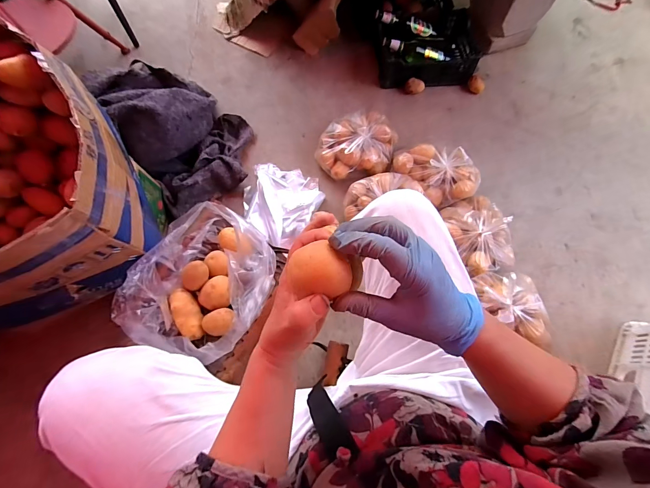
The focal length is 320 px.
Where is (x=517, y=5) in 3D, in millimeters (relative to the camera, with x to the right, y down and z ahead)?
(626, -775, 989)

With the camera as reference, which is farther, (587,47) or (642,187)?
(587,47)

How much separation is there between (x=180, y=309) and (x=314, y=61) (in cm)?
102.8

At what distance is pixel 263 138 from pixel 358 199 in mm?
427

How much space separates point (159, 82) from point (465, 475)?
3.922ft

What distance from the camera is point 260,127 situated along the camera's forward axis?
112.1 cm

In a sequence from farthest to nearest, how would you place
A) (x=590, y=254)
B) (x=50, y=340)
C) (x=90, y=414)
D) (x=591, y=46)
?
(x=591, y=46)
(x=50, y=340)
(x=590, y=254)
(x=90, y=414)

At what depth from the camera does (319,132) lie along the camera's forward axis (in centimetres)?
109.5

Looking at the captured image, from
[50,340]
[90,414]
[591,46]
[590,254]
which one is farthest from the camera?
[591,46]

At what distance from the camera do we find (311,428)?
16.06 inches

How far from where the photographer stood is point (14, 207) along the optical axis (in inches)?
25.14

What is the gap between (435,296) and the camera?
0.26m

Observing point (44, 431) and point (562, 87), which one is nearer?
point (44, 431)

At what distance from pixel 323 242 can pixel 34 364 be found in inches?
46.65

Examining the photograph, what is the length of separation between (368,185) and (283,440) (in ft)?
2.34

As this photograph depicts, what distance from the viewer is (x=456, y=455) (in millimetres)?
285

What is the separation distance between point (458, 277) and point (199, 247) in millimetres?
483

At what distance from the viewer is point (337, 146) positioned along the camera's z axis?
1001mm

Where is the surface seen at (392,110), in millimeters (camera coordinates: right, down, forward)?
(246, -483, 1134)

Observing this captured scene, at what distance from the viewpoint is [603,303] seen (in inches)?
34.07

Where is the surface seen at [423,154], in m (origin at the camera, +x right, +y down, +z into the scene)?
(0.298, -0.272, 0.948)

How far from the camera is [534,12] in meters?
1.02

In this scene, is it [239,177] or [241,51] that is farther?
[241,51]
